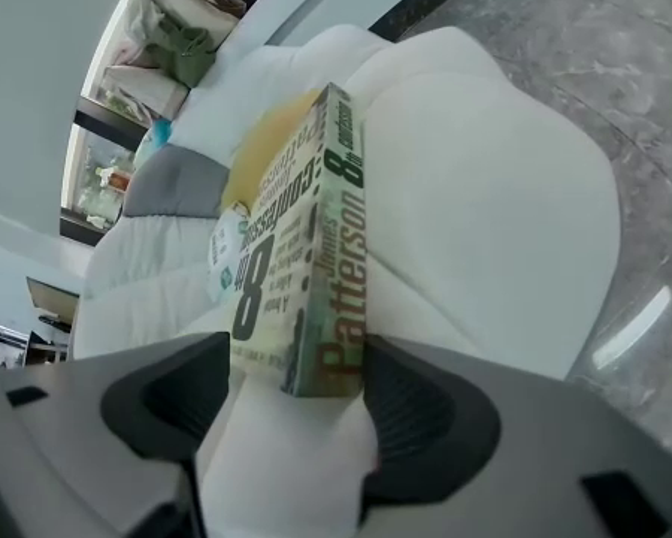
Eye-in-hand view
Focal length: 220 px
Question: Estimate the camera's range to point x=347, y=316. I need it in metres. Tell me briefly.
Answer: The range from the camera to point x=347, y=316 is 0.113 m.

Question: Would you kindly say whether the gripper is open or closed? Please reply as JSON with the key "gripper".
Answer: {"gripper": "open"}

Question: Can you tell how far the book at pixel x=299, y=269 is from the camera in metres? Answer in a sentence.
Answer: Along the camera's viewing axis, the book at pixel x=299, y=269 is 0.120 m out.

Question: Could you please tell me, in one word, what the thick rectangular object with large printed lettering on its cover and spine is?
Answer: Book

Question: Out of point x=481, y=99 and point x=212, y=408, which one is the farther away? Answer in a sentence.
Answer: Between point x=481, y=99 and point x=212, y=408, the greater distance from the camera belongs to point x=481, y=99.

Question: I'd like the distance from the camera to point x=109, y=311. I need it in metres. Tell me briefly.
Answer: The photo places point x=109, y=311 at a depth of 0.309 m.

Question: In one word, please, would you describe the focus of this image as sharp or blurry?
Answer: Blurry

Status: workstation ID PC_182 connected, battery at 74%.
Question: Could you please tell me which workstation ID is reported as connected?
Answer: It is PC_182.

